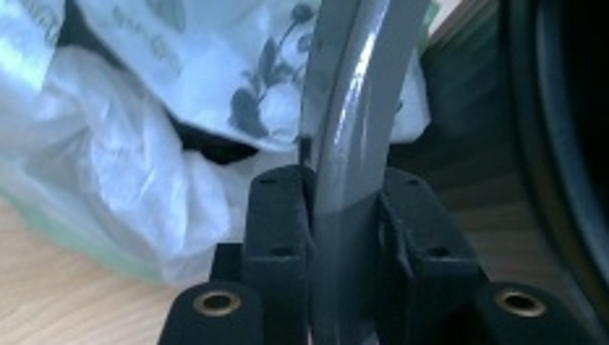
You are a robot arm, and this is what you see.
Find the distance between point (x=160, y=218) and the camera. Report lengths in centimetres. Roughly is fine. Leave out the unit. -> 24
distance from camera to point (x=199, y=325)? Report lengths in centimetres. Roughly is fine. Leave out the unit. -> 7
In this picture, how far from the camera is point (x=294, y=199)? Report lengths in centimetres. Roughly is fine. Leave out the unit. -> 9
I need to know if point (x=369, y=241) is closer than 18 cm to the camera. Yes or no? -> yes
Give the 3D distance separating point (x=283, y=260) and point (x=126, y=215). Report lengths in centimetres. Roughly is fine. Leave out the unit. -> 17
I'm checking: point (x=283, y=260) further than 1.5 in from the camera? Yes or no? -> yes
